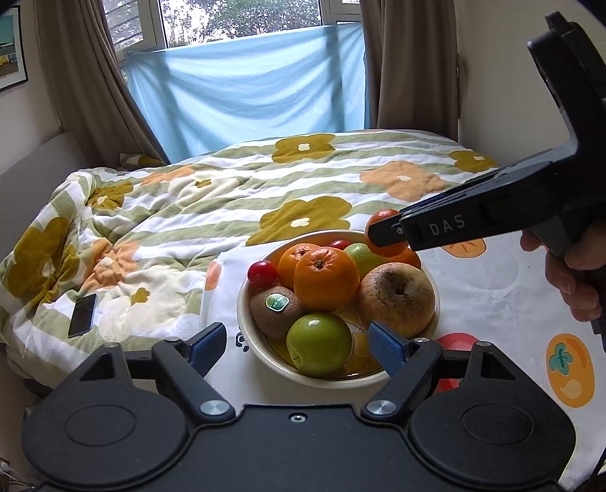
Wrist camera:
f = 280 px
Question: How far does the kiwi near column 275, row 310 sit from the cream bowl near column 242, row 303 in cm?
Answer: 4 centimeters.

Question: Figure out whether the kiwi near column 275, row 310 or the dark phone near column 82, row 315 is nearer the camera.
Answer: The kiwi.

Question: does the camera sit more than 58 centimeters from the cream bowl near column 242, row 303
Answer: No.

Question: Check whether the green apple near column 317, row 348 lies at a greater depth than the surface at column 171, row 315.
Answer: No.

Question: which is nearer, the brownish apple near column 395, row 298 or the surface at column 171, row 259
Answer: The brownish apple near column 395, row 298.

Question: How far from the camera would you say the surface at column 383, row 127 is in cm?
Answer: 138 centimeters.

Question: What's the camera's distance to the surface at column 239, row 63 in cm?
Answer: 120 centimeters.

